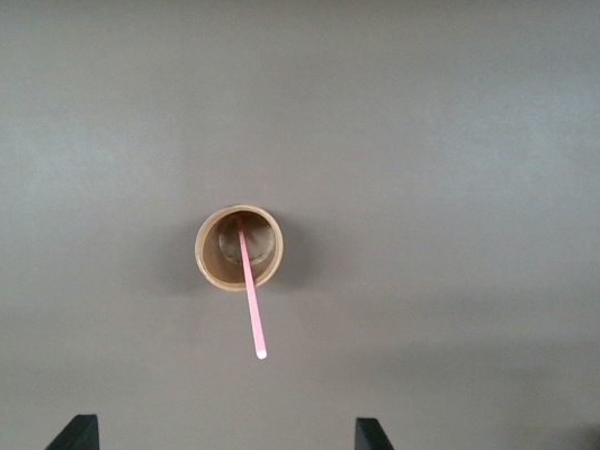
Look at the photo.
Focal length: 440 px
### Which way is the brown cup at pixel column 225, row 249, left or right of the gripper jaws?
left

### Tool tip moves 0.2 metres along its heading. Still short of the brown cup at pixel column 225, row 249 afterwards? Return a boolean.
true

